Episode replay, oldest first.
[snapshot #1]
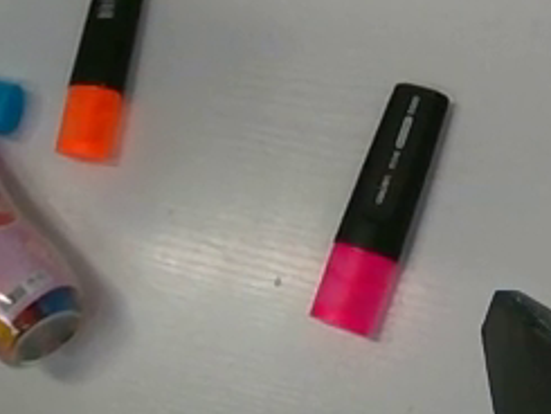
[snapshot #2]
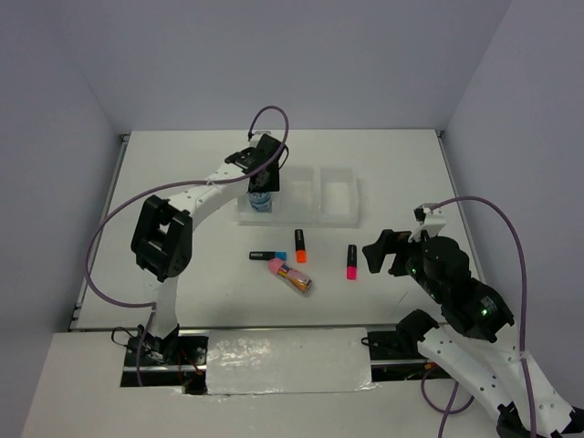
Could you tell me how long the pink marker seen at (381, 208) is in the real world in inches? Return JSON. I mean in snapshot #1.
{"value_in": 4.0}

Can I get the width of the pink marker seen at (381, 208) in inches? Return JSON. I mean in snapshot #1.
{"value_in": 1.0}

